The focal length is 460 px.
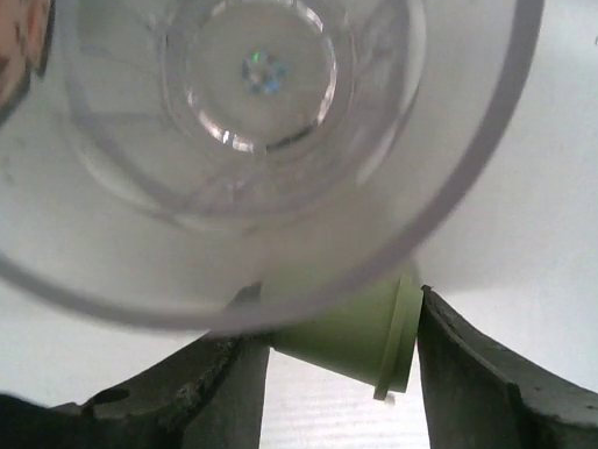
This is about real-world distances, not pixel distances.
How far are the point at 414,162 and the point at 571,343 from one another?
0.080m

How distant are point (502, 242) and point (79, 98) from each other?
0.132m

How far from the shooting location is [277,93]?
0.427ft

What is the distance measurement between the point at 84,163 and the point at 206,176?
0.036 m

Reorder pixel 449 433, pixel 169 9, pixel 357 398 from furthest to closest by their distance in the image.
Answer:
pixel 357 398
pixel 169 9
pixel 449 433

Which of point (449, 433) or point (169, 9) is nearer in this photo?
point (449, 433)

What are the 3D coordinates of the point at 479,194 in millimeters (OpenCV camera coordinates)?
(54, -9, 135)

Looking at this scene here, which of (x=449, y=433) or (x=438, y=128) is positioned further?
(x=438, y=128)

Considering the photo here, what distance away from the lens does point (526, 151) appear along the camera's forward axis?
0.131 meters

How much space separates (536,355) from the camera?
14.5cm

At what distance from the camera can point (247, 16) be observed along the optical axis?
4.95 inches

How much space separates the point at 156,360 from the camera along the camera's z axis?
15.1 cm

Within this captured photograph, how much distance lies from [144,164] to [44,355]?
0.074 meters

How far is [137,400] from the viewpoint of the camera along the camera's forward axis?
69 millimetres

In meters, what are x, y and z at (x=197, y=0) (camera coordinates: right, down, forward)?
(-0.027, -0.061, 0.125)

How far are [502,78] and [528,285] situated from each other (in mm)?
64

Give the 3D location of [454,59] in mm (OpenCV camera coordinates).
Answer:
(44, -46, 127)

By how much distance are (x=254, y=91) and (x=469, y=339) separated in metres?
0.087

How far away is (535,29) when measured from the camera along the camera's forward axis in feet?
0.407

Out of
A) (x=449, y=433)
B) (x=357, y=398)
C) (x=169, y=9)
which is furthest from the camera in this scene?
(x=357, y=398)

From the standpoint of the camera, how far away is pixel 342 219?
0.454 ft

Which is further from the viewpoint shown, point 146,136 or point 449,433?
point 146,136

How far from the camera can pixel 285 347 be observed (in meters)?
0.123
